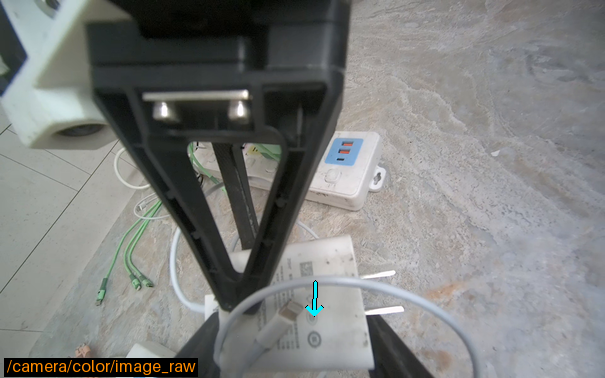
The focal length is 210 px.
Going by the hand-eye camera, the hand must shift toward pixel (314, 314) up.
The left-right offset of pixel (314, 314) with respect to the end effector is 0.9 centimeters to the right.
